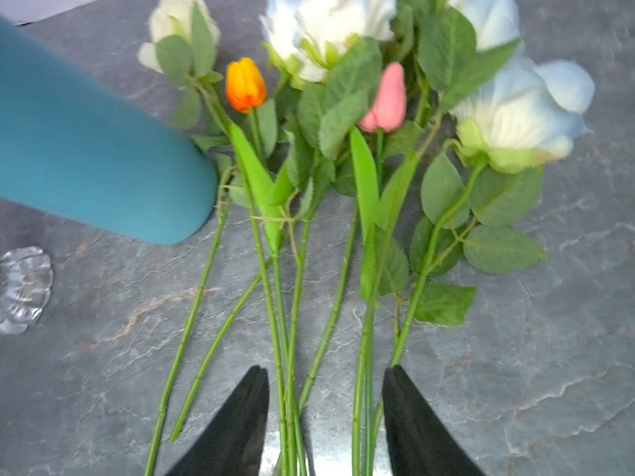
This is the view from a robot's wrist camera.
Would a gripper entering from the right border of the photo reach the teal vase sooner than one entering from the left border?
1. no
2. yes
1
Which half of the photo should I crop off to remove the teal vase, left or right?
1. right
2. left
2
